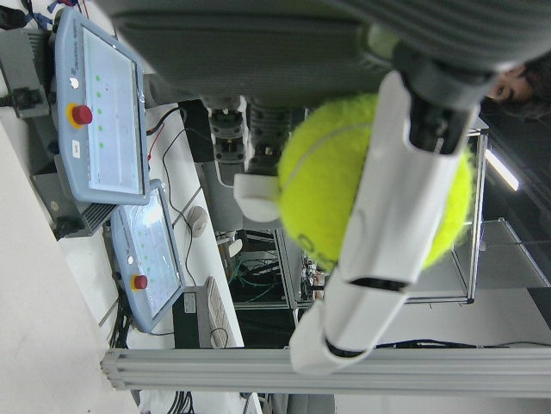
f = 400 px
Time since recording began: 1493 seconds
[request] Could you estimate how far the ball located at <327, 190> is from the camera? (in centimeters)
[reply] Depth: 11.2 cm.
[request] Find the distance between the spot at pixel <297, 141> and the camera. (in centimeters)
[reply] 11.6 cm, roughly.
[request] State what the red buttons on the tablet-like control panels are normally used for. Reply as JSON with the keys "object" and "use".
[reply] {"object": "red button", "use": "stopping the machine in an emergency"}
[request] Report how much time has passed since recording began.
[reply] 1493 seconds
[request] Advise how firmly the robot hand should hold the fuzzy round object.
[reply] Gently but securely, without crushing it.
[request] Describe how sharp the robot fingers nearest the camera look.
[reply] Slightly blurry.
